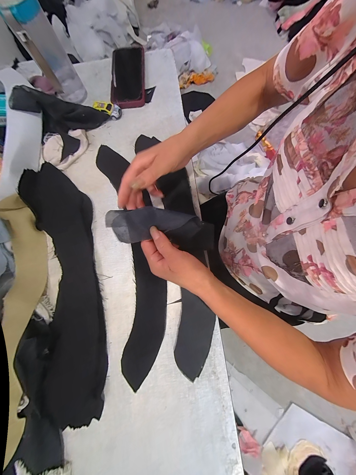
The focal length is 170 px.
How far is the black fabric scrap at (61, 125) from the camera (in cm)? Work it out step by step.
Opposite edges: (14, 87), (76, 152)
True size ~ 19.9 cm
Apparent size = sqrt((76 - 14)**2 + (152 - 87)**2) = 90 px
Distance = focal length * true size / apparent size = 170 * 19.9 / 90 = 37.6 cm
